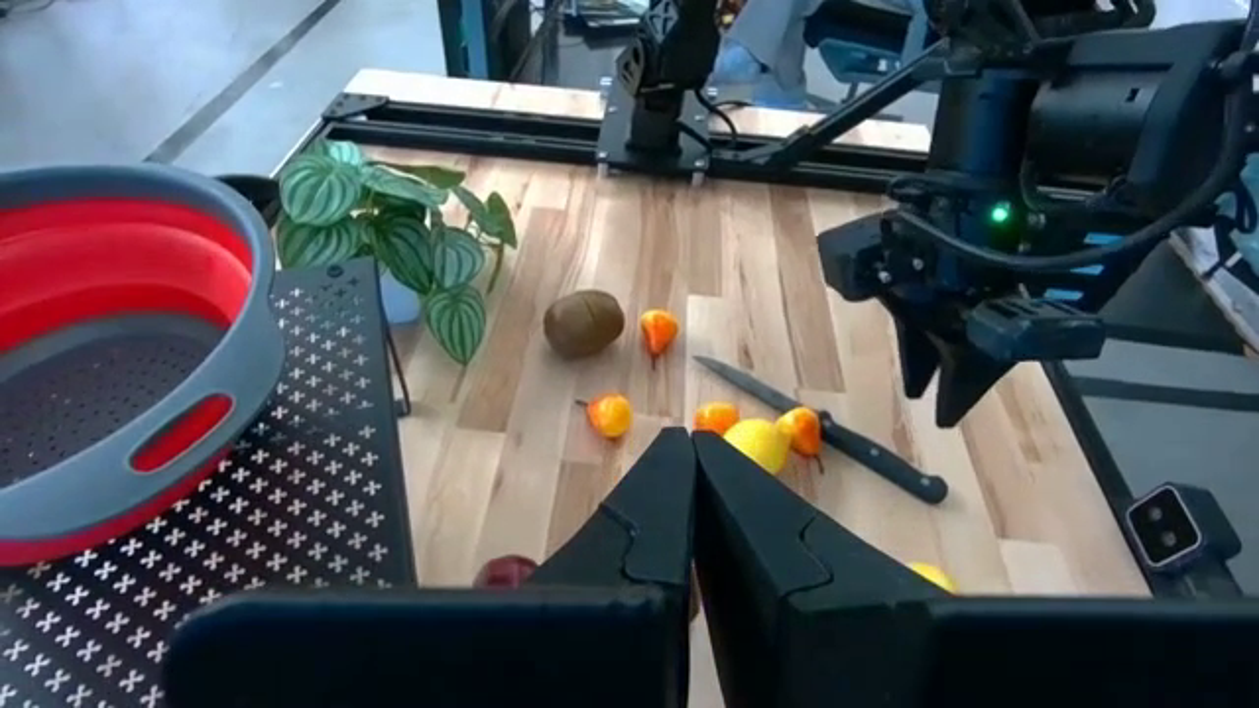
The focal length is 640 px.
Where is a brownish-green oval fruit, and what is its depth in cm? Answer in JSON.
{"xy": [583, 323], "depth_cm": 50.5}
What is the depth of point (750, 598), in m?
0.071
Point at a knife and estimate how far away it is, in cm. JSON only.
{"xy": [925, 484], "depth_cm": 45.6}
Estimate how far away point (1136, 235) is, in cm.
27.7
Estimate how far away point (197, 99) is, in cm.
242.8
